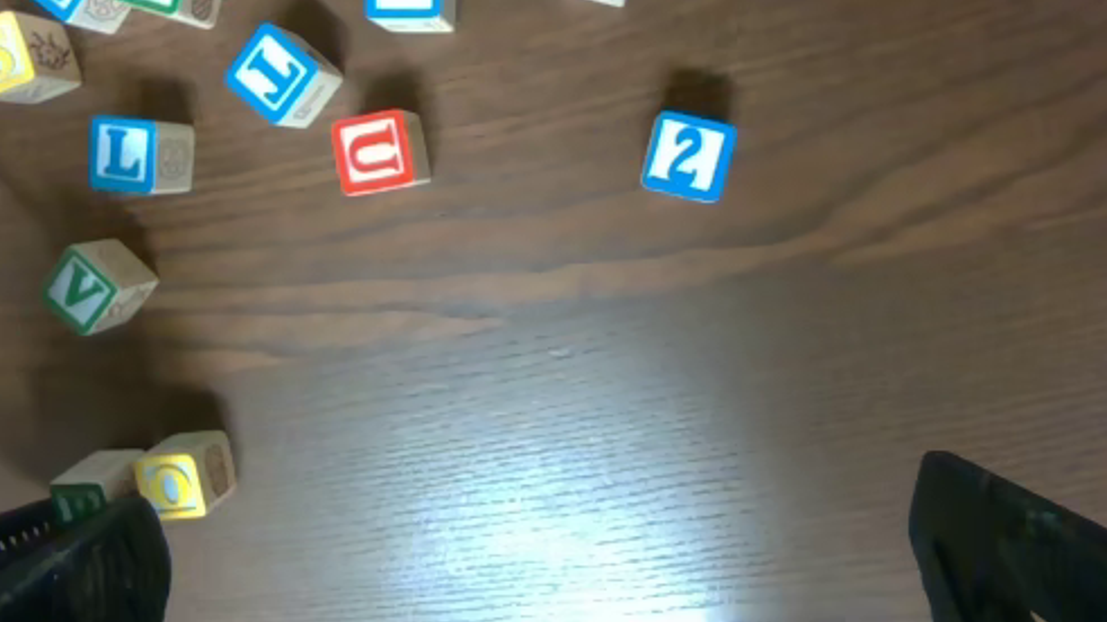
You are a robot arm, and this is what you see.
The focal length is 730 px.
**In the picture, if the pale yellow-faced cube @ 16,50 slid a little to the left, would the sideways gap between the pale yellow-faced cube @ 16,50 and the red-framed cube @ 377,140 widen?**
Yes.

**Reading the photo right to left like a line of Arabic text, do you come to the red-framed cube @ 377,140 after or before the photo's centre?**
After.

